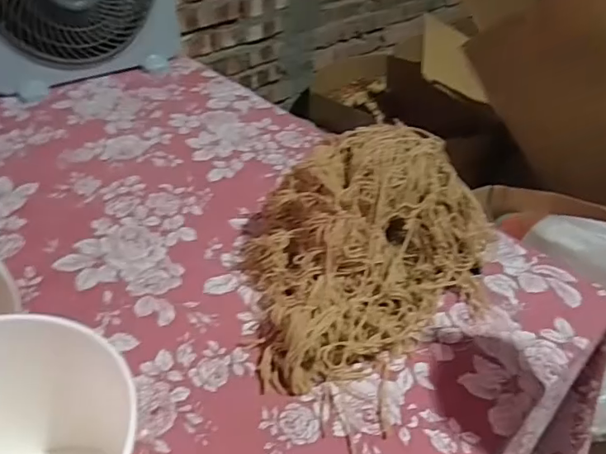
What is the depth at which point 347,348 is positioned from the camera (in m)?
0.428

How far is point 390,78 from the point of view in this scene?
5.684 feet

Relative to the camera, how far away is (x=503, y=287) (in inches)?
20.90

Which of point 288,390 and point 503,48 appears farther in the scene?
point 503,48

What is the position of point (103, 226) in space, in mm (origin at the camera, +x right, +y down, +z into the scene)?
(-225, 0, 589)

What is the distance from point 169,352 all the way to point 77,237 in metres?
0.204

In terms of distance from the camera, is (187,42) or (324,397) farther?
(187,42)

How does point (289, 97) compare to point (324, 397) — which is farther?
point (289, 97)

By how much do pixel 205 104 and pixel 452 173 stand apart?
0.471 meters

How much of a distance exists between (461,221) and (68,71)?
678 millimetres

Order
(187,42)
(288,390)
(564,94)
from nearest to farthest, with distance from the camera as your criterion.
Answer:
(288,390) → (564,94) → (187,42)

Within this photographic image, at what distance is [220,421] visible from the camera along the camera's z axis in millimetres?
408

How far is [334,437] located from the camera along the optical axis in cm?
40.0

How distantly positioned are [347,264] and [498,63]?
0.886 m

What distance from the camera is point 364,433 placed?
0.402m

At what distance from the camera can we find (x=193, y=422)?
1.331 feet

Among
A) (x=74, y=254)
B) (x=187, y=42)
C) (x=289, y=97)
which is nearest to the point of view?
(x=74, y=254)

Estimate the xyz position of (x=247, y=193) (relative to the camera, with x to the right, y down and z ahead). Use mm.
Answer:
(-69, -42, 649)

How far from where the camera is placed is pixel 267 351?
446 millimetres

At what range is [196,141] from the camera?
28.96 inches

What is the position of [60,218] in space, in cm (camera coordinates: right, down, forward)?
(-28.0, -1.0, 60.2)

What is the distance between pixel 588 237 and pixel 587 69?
0.371 meters

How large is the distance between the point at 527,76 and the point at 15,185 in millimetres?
990
